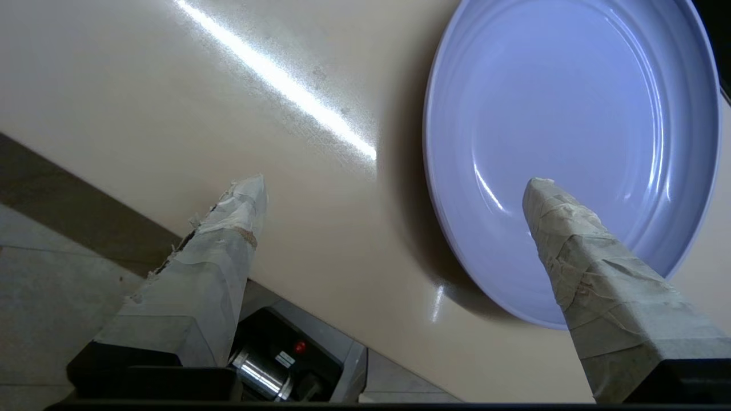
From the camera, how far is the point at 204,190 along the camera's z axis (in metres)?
0.153

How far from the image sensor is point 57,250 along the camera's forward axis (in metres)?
0.849

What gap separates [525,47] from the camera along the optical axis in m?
0.193

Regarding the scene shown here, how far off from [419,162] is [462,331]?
0.097 m

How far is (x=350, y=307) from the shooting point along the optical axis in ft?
0.586

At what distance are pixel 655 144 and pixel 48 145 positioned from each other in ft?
1.037

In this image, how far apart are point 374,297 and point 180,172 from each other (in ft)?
0.345

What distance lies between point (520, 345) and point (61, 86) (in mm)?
258

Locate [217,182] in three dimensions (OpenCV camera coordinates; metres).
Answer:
(-0.063, -0.012, 0.155)

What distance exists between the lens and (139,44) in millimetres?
142

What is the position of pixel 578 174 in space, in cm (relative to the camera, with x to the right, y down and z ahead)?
(12.5, -2.1, 21.4)

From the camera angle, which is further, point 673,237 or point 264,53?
point 673,237

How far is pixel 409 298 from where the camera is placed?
0.191 meters

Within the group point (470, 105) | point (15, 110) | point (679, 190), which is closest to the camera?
point (15, 110)

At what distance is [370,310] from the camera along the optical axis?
0.600 ft

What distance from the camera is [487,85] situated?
18.7 cm

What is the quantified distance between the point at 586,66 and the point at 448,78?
96 millimetres

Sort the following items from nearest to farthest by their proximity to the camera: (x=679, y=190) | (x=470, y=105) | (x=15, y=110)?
1. (x=15, y=110)
2. (x=470, y=105)
3. (x=679, y=190)

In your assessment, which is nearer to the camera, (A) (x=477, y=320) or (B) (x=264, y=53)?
(B) (x=264, y=53)

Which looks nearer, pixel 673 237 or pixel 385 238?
pixel 385 238

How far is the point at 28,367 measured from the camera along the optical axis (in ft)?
2.775

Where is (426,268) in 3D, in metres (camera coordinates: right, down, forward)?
(0.032, 0.030, 0.193)

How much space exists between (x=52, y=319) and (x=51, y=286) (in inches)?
3.12
